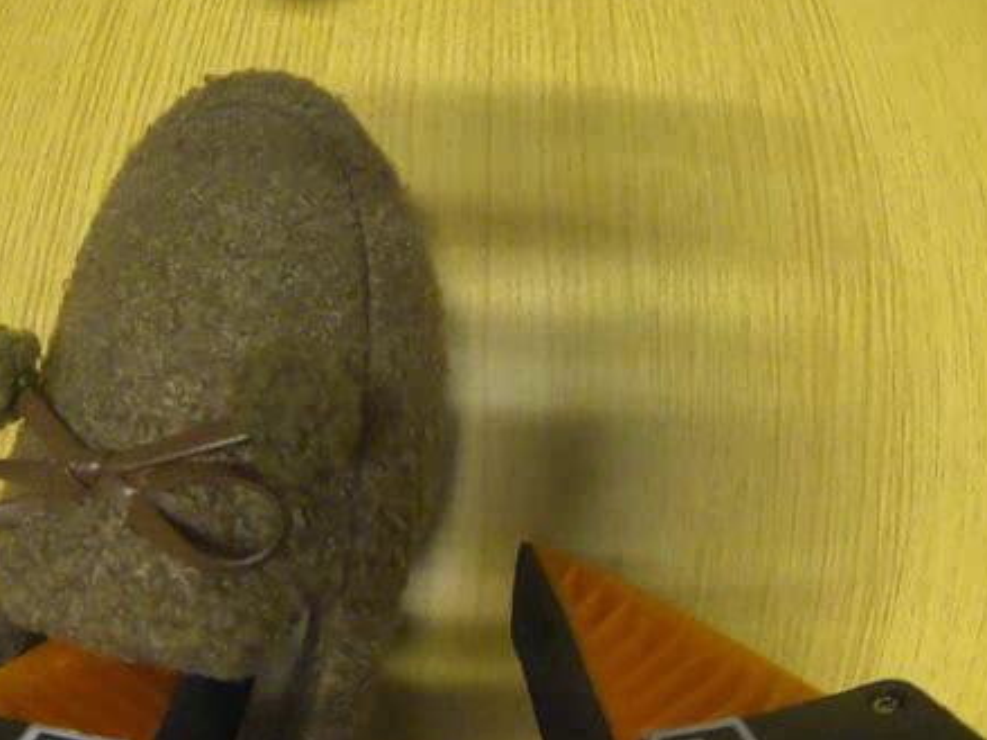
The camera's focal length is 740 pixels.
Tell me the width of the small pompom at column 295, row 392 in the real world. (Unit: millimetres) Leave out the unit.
21
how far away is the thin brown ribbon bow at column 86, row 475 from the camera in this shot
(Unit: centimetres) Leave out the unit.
10.8
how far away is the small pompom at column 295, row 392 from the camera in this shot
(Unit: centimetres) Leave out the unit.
11.6
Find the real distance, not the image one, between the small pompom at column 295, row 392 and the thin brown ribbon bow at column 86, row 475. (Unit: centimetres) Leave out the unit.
3.8
